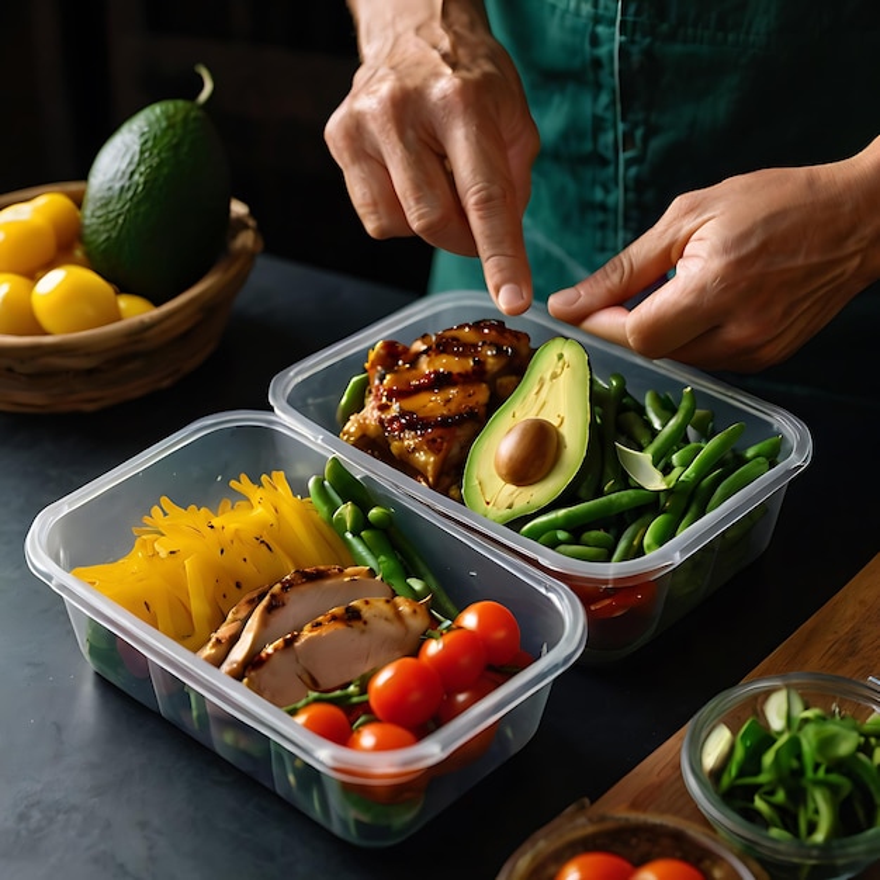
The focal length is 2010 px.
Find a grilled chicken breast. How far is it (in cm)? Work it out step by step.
Pixel: (437, 398)
Opposite edges: (374, 456), (512, 329)
Apparent span = sqrt((512 - 374)^2 + (456 - 329)^2) = 188 px
True span ≈ 8.2 cm
Distance from the camera = focal length * true span / apparent span = 2010 * 8.2 / 188 = 87.7 cm
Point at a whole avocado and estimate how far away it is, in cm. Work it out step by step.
Pixel: (159, 198)
Opposite edges: (137, 294), (198, 66)
Apparent span = sqrt((198 - 137)^2 + (294 - 66)^2) = 236 px
True span ≈ 11.6 cm
Distance from the camera = focal length * true span / apparent span = 2010 * 11.6 / 236 = 98.8 cm
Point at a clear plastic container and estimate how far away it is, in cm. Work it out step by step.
Pixel: (249, 716)
Opposite edges: (47, 509), (519, 745)
Apparent span = sqrt((519 - 47)^2 + (745 - 509)^2) = 528 px
True span ≈ 20.1 cm
Distance from the camera = focal length * true span / apparent span = 2010 * 20.1 / 528 = 76.5 cm
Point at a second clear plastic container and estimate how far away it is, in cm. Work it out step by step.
Pixel: (593, 584)
Opposite edges: (311, 356), (762, 550)
Apparent span = sqrt((762 - 311)^2 + (550 - 356)^2) = 491 px
True span ≈ 20.5 cm
Distance from the camera = focal length * true span / apparent span = 2010 * 20.5 / 491 = 83.9 cm
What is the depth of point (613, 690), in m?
0.792
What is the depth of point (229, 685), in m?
0.725
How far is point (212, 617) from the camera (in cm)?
79.0
